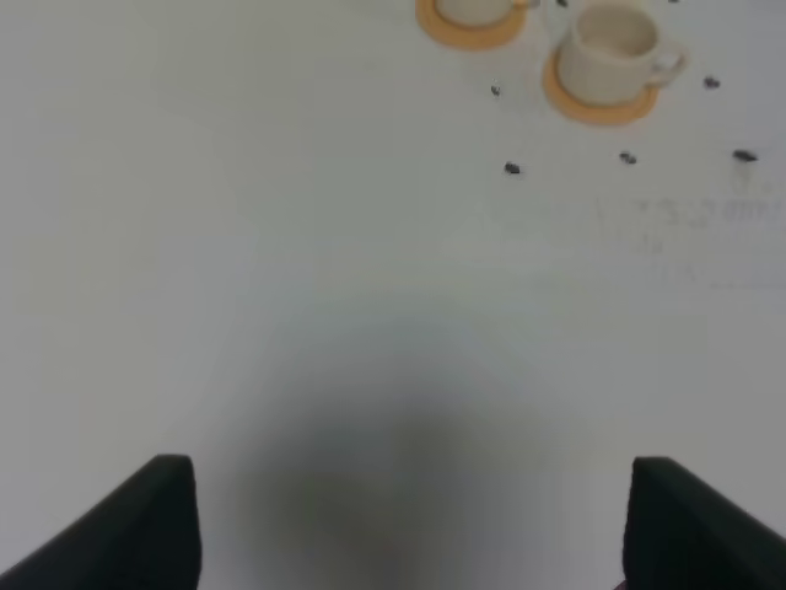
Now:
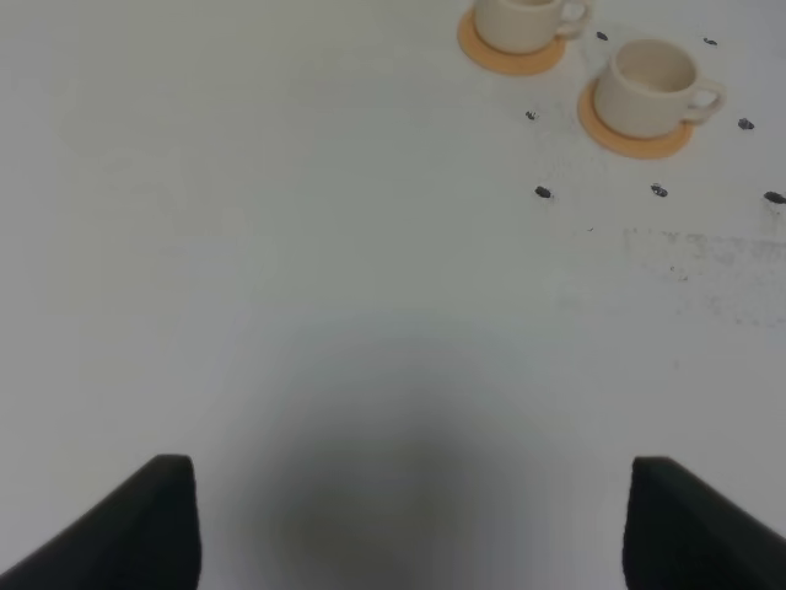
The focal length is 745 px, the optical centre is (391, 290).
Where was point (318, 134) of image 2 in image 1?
[281, 126]
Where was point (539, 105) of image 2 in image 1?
[503, 78]
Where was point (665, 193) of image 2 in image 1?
[634, 160]
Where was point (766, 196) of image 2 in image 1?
[736, 154]
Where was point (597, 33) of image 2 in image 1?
[556, 0]
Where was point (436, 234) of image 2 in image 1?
[407, 220]
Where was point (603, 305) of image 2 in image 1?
[578, 279]
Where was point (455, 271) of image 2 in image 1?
[428, 256]
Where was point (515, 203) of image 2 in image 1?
[484, 182]
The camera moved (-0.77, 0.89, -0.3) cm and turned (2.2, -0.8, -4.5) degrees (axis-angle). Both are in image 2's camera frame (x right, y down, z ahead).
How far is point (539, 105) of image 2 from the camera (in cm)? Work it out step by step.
Match in image 1: (503, 78)
Lens distortion: small
With the camera's turn undone = (503, 78) rotated by (-2.2, 0.8, 4.5) degrees = (528, 118)
Parallax in y = 118 - 105 = 13 px
Pixels from centre = 118 - 290 = -172 px
Depth = (focal length · move down - pixels from centre · move ahead) / parallax = (745 · 0.89 - (-172) · (-0.3)) / 13 = (663.05 - 51.6) / 13 = 611.45 / 13 = 47.0 cm
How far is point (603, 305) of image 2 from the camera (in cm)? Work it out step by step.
Match in image 1: (578, 279)
Lens distortion: small
With the camera's turn undone = (578, 279) rotated by (-2.2, 0.8, 4.5) degrees = (588, 323)
Parallax in y = 323 - 305 = 18 px
Pixels from centre = 323 - 290 = 33 px
Depth = (focal length · move down - pixels from centre · move ahead) / parallax = (745 · 0.89 - 33 · (-0.3)) / 18 = (663.05 - (-9.9)) / 18 = 672.95 / 18 = 37.4 cm
